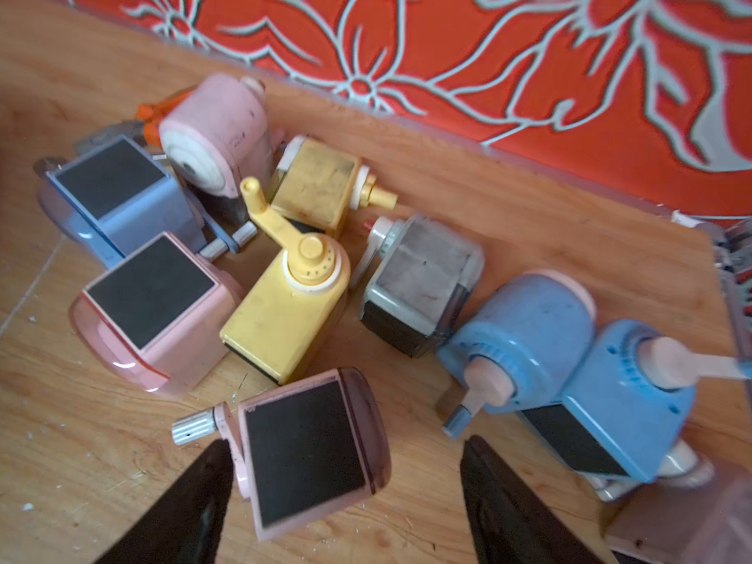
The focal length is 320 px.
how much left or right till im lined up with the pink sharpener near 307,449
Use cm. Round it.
left by 2

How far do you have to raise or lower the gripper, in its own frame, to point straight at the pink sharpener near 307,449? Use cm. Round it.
down by 4

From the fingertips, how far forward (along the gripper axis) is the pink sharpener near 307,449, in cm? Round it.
3

